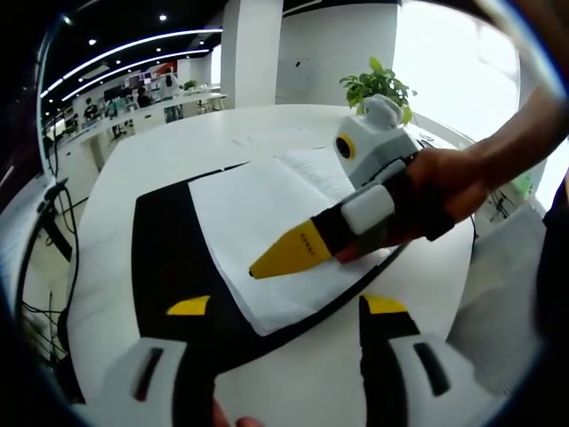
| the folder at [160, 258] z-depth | 18.8 centimeters |
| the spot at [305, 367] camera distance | 11.9 centimeters |
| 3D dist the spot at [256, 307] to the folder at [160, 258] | 13.4 centimeters |
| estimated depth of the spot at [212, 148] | 44.9 centimeters |
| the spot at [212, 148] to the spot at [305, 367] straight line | 49.6 centimeters |
